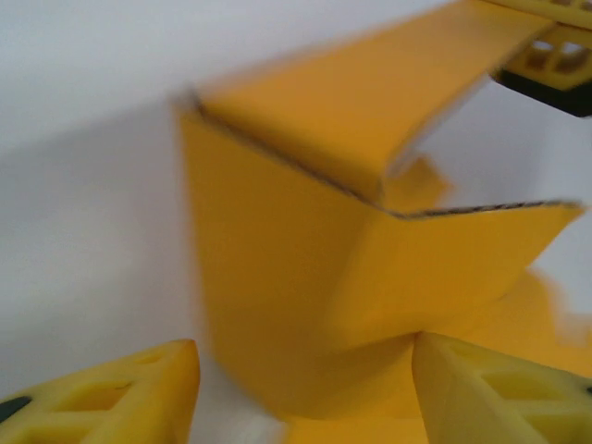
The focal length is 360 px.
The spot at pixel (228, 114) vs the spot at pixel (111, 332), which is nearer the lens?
the spot at pixel (228, 114)
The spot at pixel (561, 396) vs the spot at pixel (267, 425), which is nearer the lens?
the spot at pixel (561, 396)
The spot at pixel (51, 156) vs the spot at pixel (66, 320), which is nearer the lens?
the spot at pixel (66, 320)
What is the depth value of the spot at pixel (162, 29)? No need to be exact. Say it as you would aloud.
two hundred twenty millimetres
